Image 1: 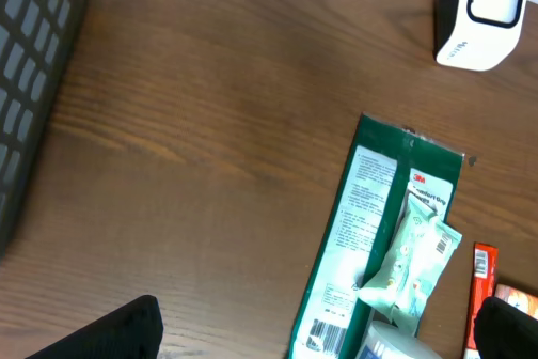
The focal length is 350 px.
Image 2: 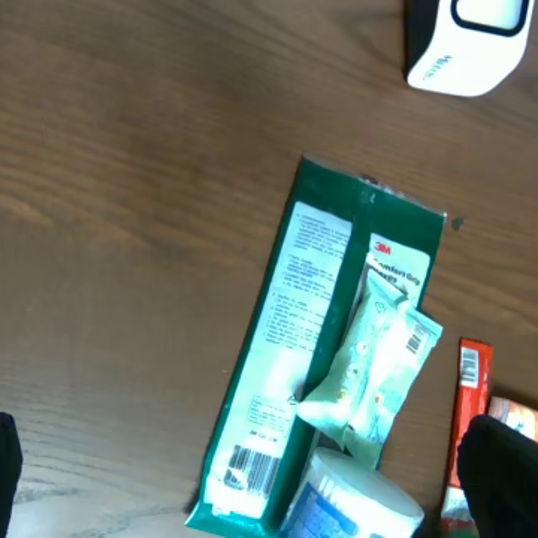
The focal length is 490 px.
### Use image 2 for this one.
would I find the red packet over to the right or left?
right

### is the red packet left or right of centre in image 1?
right

